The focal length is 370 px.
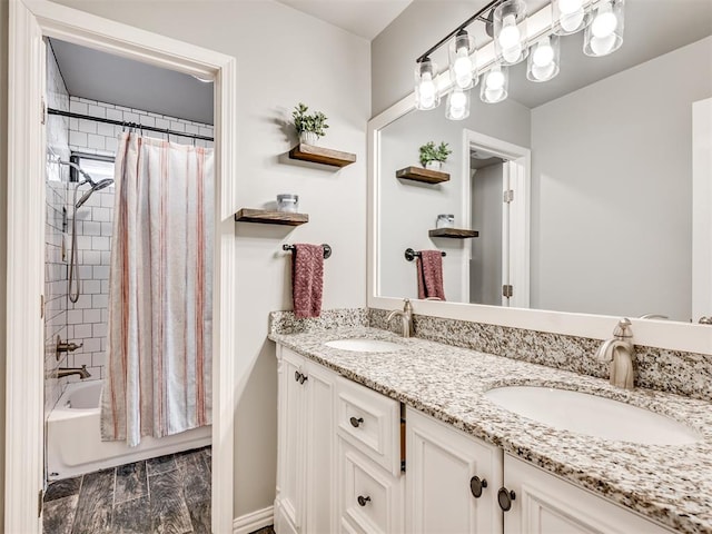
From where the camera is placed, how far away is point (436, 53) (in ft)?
5.53

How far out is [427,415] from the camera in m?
0.87

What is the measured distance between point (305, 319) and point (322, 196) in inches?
25.3

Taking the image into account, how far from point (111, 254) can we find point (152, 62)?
1.18m

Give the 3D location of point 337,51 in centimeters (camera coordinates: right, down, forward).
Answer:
(-10, -116, 201)

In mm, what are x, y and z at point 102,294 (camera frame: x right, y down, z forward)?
(-1981, 213, 2910)

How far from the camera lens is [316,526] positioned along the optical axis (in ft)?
4.36

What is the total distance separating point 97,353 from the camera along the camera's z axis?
2.87 meters

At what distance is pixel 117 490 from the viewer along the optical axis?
1996 millimetres

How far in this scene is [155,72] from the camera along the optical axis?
2.43 metres

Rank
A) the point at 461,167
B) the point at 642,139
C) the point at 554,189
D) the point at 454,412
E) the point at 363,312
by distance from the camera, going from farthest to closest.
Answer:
the point at 363,312, the point at 461,167, the point at 554,189, the point at 642,139, the point at 454,412

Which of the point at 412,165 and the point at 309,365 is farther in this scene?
the point at 412,165

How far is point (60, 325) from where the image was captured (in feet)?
8.39

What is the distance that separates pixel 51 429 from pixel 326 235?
1.88 meters

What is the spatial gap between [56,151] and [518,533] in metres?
3.01

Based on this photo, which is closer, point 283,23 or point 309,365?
point 309,365

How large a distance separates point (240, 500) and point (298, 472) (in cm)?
44

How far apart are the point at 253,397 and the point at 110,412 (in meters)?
1.11

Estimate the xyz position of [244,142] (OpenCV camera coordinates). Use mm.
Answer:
(-518, -574, 1722)

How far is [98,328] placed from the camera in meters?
2.89

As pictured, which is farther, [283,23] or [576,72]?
[283,23]

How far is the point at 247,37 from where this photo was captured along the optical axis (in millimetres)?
1747

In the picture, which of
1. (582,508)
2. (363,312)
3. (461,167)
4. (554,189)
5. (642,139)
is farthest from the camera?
(363,312)
